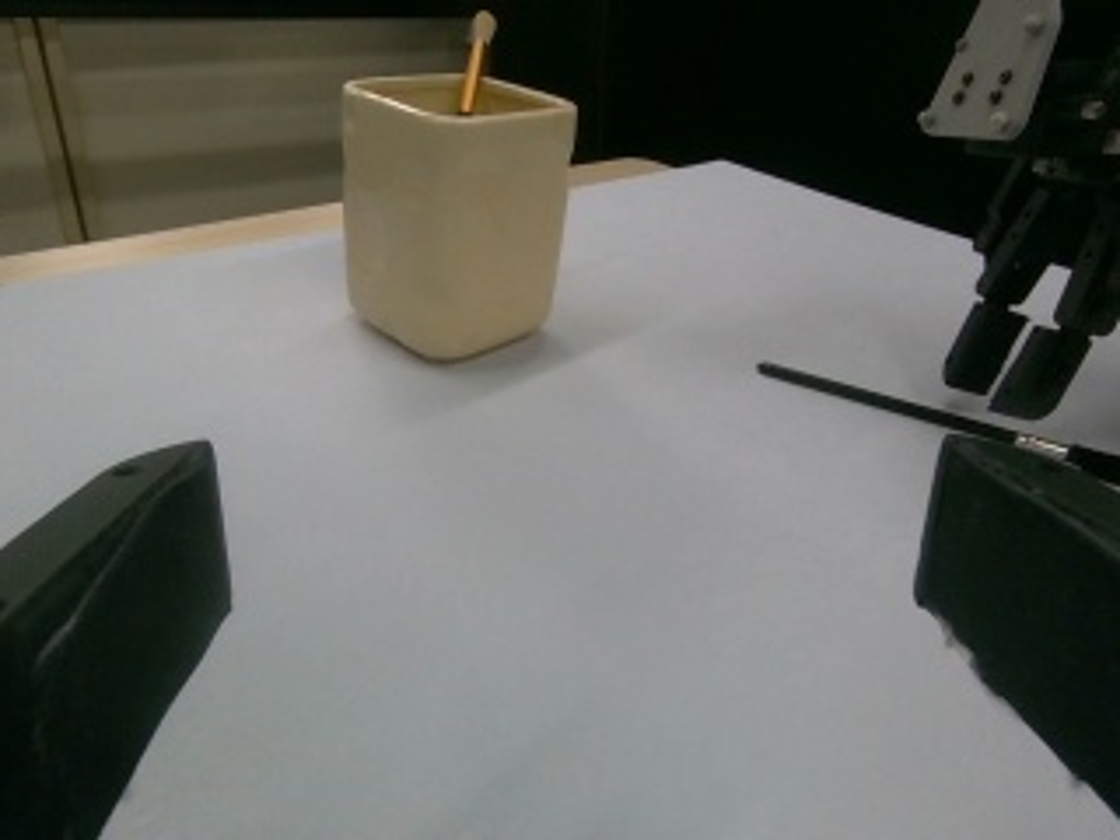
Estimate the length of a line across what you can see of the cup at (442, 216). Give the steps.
Real size ~ 9.9 cm
Edges: (344, 216), (565, 216)
Size in the image = 565 - 344 = 221 px
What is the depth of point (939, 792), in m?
0.189
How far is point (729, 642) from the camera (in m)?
0.225
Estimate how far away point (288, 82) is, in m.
1.511
